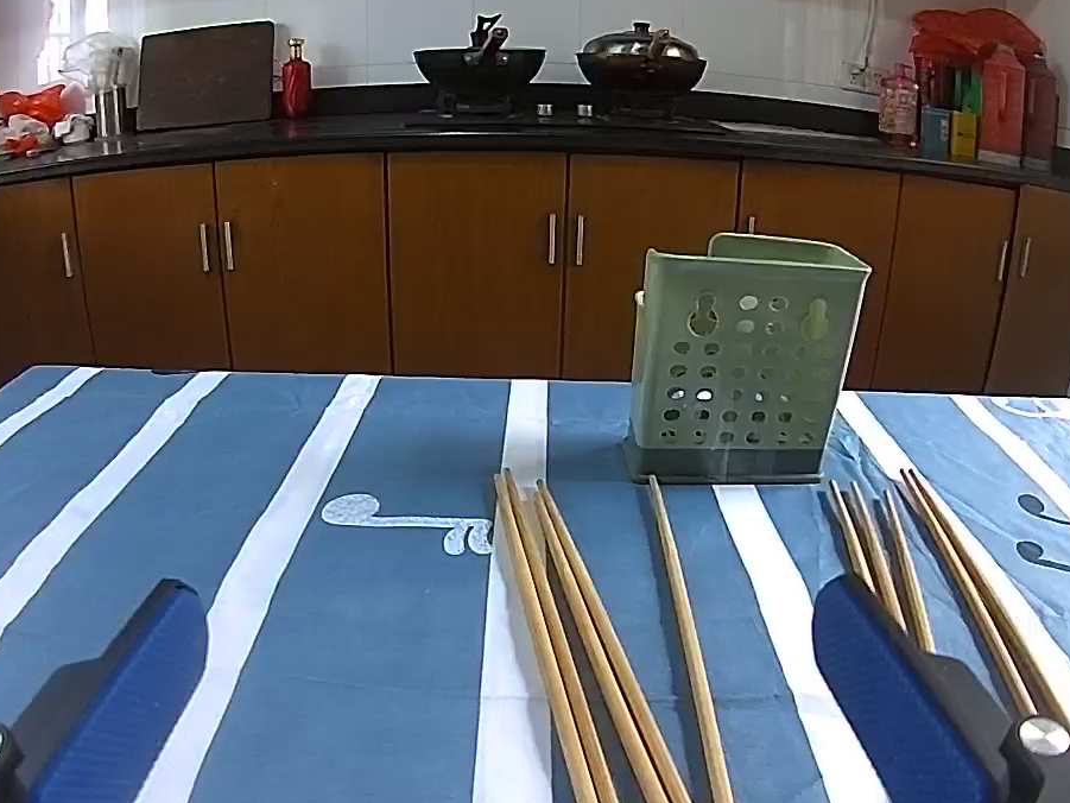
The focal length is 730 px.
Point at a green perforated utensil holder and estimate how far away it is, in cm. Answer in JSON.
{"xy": [744, 335], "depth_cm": 39.5}
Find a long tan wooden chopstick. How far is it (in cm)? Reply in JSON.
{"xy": [506, 512], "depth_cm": 39.5}
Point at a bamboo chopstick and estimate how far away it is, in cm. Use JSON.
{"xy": [903, 550], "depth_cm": 35.3}
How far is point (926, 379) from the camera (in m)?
1.661
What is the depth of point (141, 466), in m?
0.430
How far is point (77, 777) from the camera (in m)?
0.066
